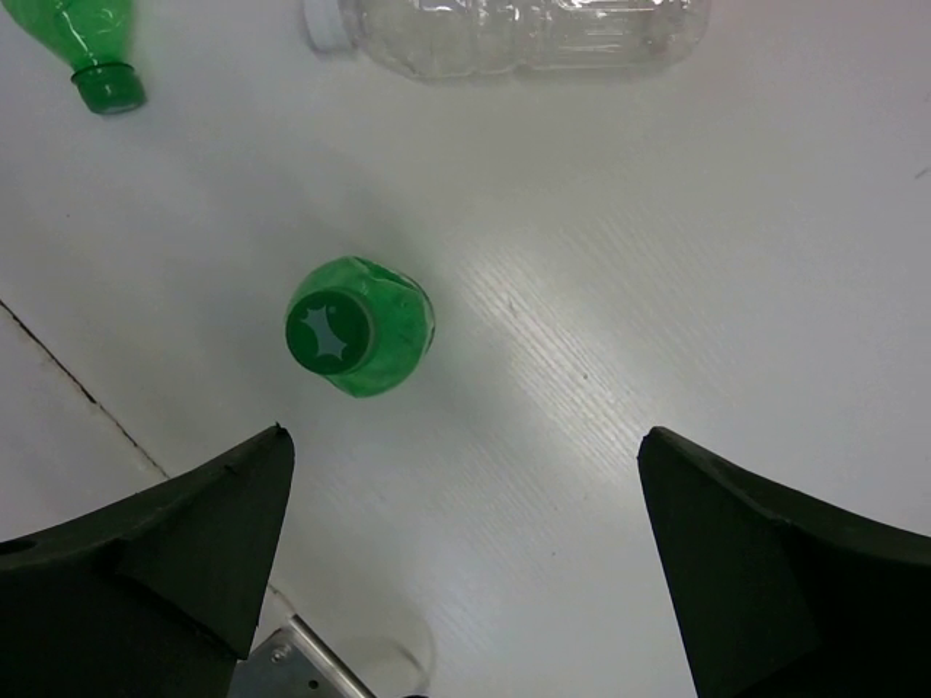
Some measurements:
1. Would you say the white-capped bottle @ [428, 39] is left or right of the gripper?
left
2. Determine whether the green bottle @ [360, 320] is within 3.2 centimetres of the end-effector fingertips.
no
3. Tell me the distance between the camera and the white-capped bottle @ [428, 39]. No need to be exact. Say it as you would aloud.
thirty-four centimetres
